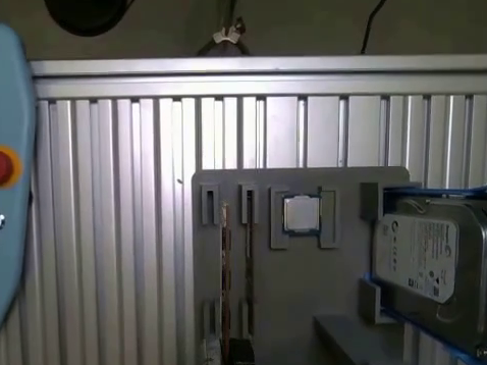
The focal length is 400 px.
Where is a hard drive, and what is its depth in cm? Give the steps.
Location: (444, 266)
Edge pixels: (443, 190), (443, 342)
Size in the image = 342 - 190 = 152 px
True size ≈ 10.7 cm
Depth = focal length * true size / size in the image = 400 * 10.7 / 152 = 28.2 cm
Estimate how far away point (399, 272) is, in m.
0.334
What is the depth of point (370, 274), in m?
0.388
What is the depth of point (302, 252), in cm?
38.8
